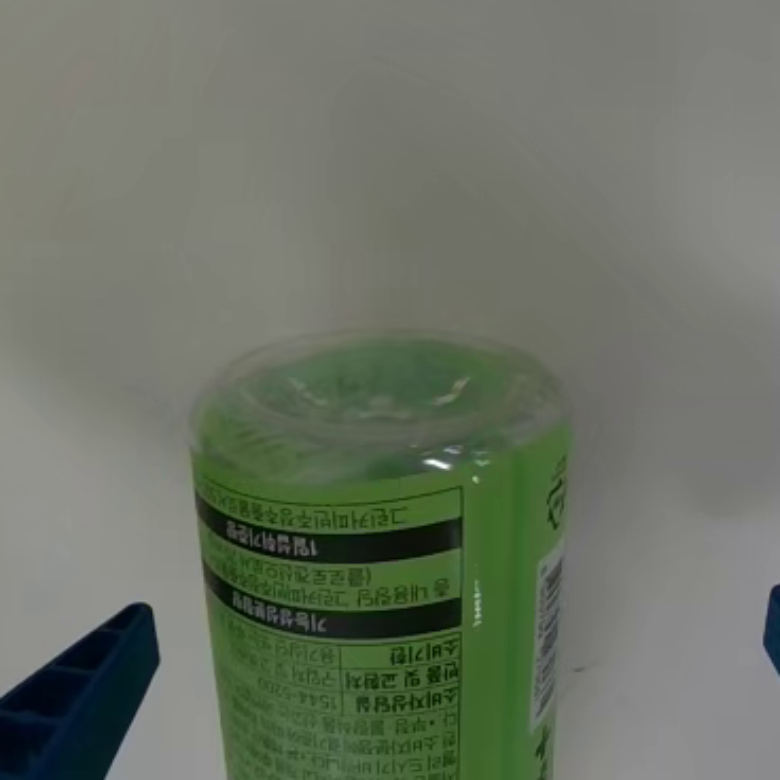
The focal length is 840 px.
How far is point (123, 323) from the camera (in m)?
0.185
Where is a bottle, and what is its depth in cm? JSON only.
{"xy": [384, 698], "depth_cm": 12.2}
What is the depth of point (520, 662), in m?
0.130
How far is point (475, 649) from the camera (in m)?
0.123
